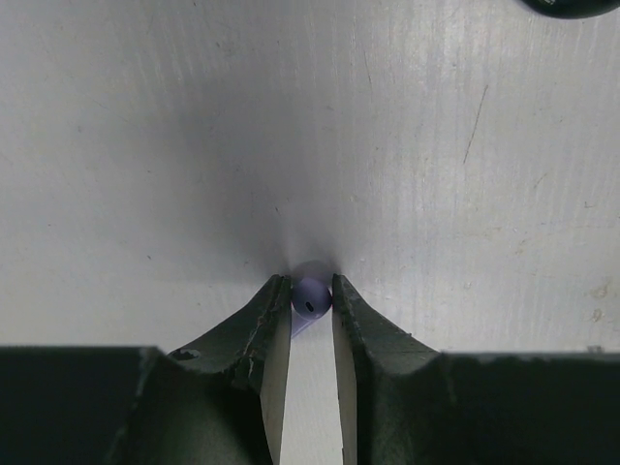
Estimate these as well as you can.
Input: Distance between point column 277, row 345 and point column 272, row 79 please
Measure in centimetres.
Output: 7.6 cm
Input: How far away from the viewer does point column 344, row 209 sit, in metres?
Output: 0.134 m
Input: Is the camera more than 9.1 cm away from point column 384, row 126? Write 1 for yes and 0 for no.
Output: 1
